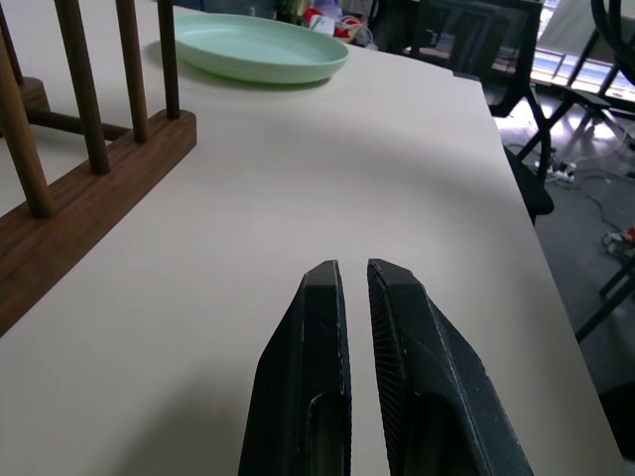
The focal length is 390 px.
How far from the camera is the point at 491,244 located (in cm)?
23.5

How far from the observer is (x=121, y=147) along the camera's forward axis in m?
0.210

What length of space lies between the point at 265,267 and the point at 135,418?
0.270 ft

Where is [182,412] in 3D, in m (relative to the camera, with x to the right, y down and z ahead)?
(-0.042, 0.054, 0.122)

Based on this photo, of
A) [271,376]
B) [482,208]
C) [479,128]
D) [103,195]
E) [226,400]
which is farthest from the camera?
[479,128]

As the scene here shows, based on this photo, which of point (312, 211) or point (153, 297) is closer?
point (153, 297)

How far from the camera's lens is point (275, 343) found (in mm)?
71

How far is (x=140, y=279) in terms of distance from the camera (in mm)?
163

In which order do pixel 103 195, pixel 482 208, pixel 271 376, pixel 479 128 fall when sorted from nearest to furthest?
pixel 271 376, pixel 103 195, pixel 482 208, pixel 479 128

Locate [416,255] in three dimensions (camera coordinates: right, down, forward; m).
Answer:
(0.053, 0.008, 0.211)

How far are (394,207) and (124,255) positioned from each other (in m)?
0.154

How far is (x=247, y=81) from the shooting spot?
0.377 metres

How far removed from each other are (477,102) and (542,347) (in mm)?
380

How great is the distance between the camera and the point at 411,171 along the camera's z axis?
290 millimetres

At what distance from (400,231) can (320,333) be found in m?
0.165

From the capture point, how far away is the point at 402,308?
0.240ft

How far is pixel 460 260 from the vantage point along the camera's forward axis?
0.216 meters

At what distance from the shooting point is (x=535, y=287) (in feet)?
0.690

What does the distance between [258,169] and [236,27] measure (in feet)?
1.025

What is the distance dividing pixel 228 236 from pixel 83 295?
0.068m

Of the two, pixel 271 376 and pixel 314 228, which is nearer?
pixel 271 376

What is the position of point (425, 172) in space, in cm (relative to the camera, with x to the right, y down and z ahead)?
(8.1, -5.1, 29.3)

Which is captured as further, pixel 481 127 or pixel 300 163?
pixel 481 127
